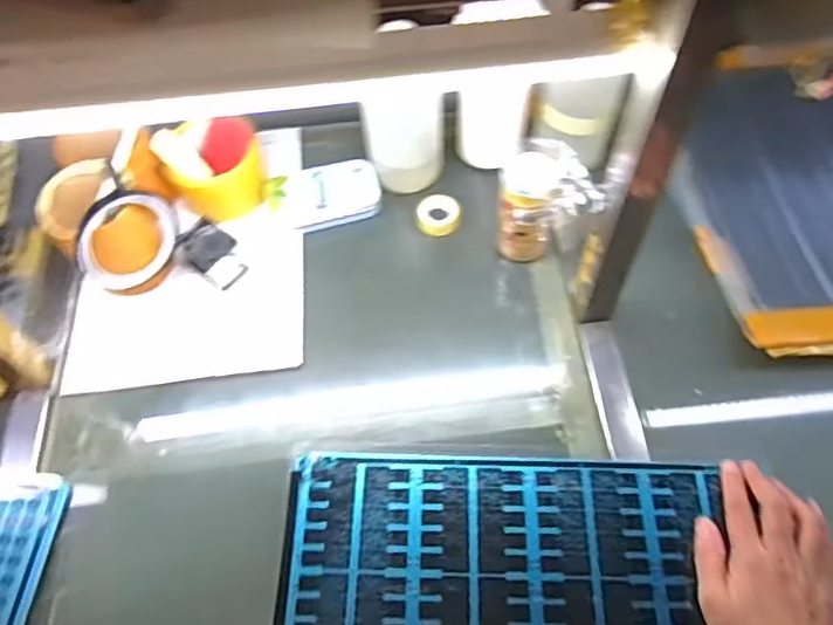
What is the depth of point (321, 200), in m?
0.654
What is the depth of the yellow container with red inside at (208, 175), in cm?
65.1
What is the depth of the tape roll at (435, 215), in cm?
66.1
